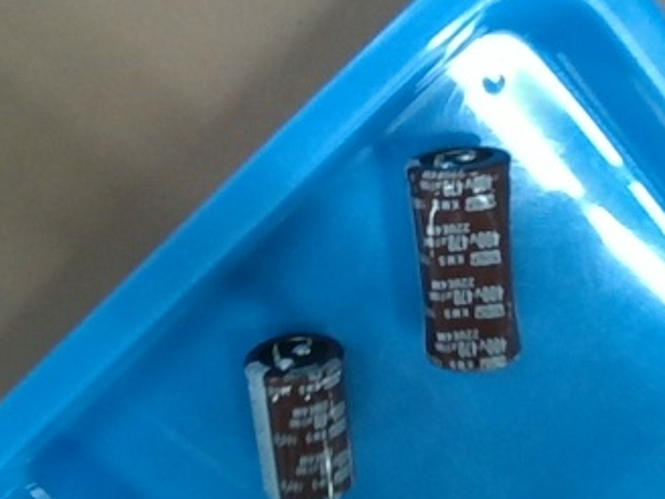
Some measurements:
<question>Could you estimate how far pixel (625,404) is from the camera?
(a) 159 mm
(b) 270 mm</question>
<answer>b</answer>
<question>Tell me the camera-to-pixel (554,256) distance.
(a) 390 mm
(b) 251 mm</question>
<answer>b</answer>
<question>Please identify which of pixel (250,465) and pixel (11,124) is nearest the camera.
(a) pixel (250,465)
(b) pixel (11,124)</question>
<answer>b</answer>
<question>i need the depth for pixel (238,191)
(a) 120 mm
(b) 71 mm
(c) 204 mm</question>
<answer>c</answer>
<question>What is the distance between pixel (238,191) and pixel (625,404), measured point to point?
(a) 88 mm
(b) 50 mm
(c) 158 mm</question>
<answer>c</answer>
